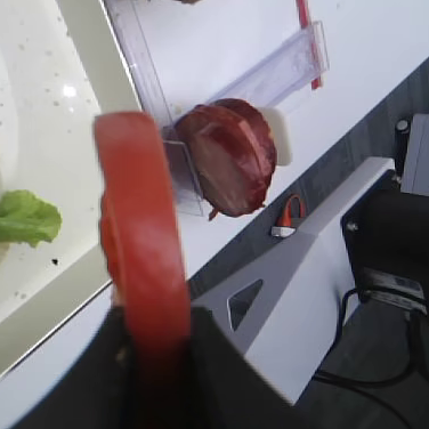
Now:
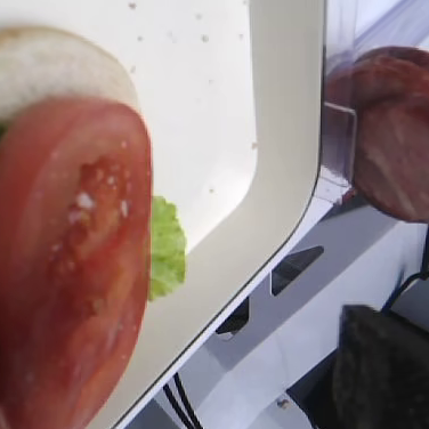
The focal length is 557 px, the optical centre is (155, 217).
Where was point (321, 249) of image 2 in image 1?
[260, 281]
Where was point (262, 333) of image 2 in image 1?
hidden
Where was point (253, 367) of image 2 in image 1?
hidden
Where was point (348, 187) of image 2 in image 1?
[204, 201]
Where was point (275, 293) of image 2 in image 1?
[237, 327]
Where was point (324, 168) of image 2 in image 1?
[182, 188]
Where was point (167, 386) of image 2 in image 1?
hidden
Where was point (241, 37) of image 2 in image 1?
[89, 101]
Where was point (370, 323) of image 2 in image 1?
on the gripper
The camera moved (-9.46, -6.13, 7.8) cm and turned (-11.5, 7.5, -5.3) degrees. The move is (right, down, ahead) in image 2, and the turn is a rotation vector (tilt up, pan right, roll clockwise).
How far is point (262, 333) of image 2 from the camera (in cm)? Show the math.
In image 1: hidden, so can't triangulate
Estimated depth ≈ 46.1 cm
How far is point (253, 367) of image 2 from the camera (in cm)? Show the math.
In image 1: hidden, so can't triangulate
Estimated depth ≈ 48.9 cm
